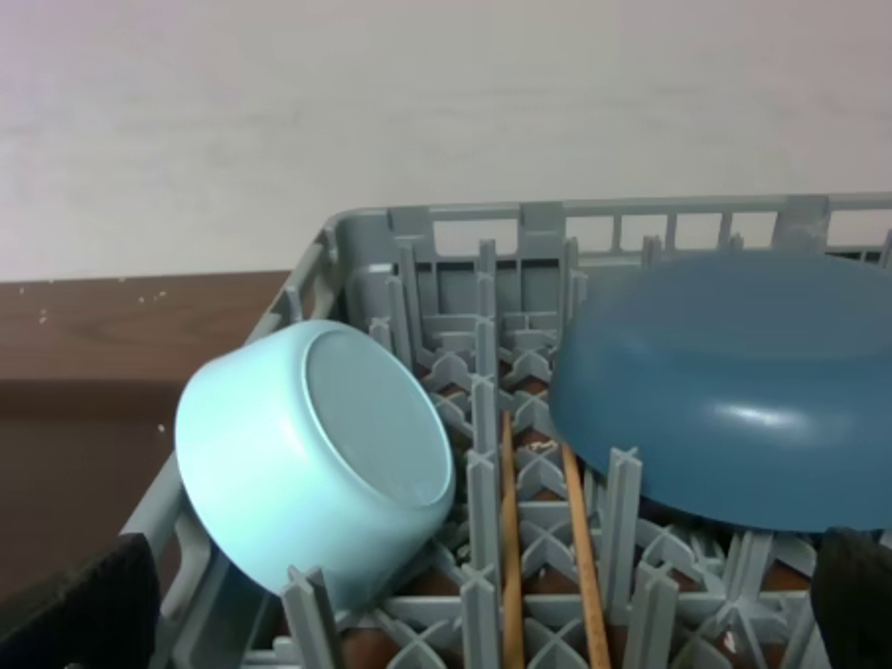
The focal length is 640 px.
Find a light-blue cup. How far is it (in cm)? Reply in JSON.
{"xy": [316, 462], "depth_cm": 21.6}
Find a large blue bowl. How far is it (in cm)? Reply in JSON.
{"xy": [794, 377], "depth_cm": 23.6}
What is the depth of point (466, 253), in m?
0.476
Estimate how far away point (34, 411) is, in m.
0.426
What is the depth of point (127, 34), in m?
0.523
